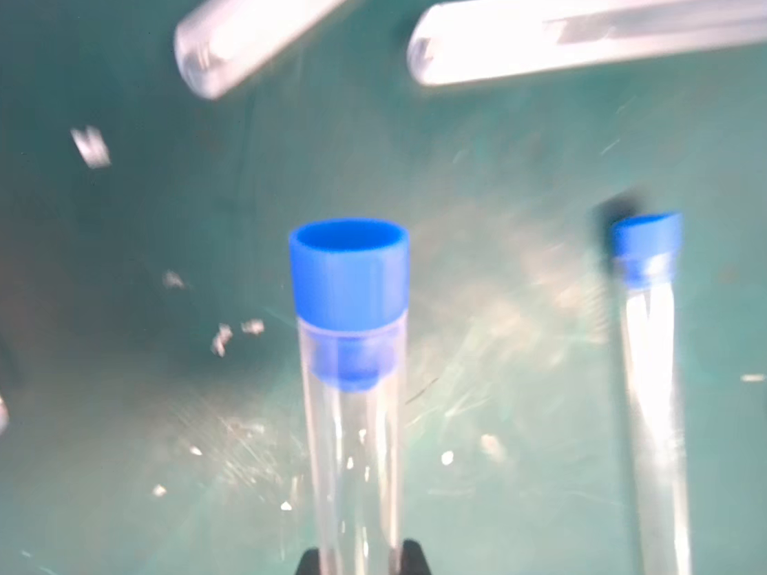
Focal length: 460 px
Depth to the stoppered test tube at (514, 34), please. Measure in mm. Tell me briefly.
The stoppered test tube at (514, 34) is at a depth of 134 mm.
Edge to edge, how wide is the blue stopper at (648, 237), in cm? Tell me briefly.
The blue stopper at (648, 237) is approximately 2.2 cm in width.
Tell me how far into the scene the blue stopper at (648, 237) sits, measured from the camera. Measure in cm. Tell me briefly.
The depth of the blue stopper at (648, 237) is 14.5 cm.
